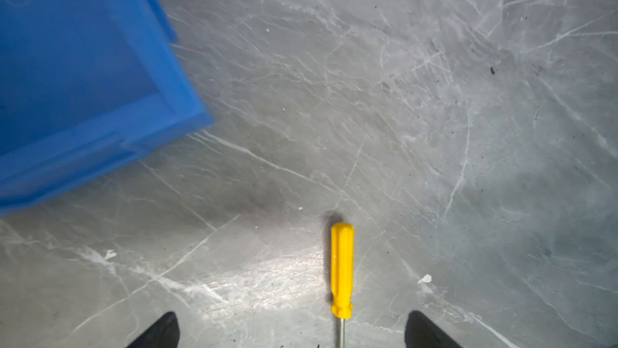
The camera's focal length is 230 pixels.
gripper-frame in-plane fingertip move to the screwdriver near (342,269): Right: 4 cm, down: 4 cm.
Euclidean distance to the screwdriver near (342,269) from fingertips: 8 cm.
